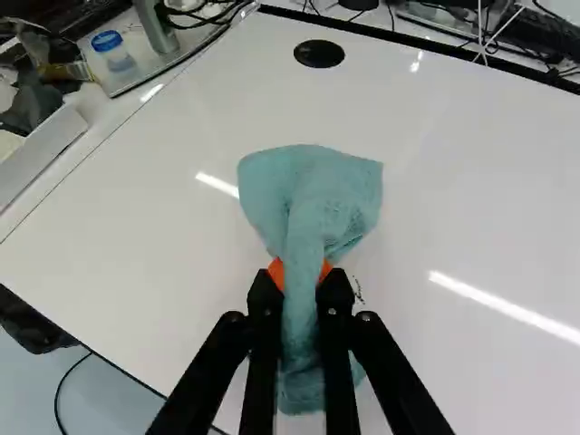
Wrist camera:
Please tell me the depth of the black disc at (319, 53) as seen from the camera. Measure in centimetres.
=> 37.2
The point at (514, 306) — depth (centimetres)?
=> 19.8
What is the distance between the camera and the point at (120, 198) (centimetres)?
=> 24.8
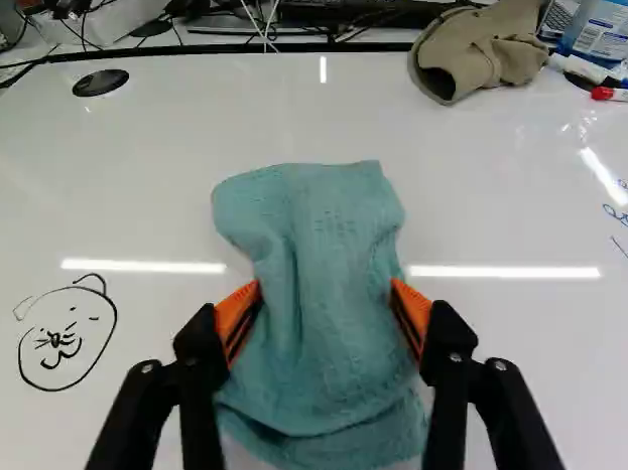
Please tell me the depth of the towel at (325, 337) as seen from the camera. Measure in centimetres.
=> 13.9
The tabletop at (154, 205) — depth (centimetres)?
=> 25.4
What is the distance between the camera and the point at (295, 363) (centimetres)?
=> 14.1
